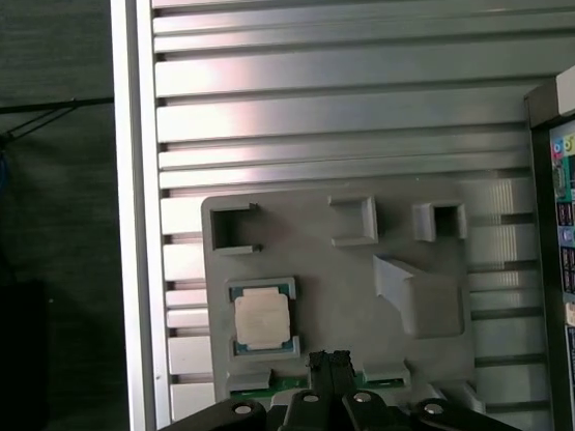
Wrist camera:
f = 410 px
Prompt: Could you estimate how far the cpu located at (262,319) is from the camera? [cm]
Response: 33.1 centimeters

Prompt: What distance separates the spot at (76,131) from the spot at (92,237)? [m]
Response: 0.324 meters

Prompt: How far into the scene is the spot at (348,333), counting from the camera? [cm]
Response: 34.2 centimeters

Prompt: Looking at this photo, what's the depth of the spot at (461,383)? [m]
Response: 0.335 meters

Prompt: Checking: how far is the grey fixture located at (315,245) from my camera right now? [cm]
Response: 34.5 centimeters

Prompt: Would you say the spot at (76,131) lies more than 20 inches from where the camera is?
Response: yes

